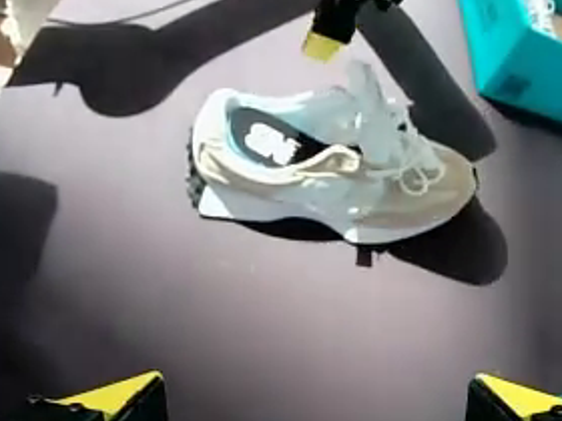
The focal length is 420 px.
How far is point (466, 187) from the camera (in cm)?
42.1
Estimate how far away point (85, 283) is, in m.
0.354
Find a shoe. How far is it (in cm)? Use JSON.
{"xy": [338, 157], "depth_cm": 33.4}
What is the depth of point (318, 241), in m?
0.418
